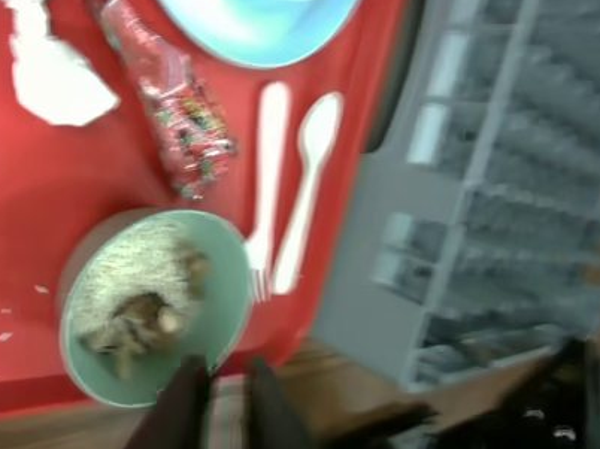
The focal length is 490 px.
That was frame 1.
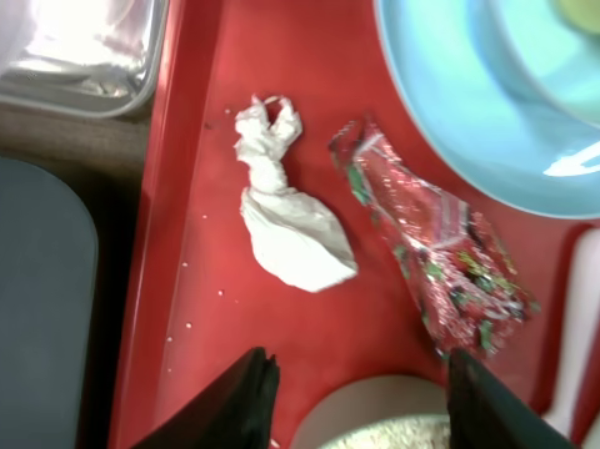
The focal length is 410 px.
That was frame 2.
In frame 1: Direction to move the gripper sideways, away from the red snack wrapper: right.
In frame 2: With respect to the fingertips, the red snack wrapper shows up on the right side of the frame.
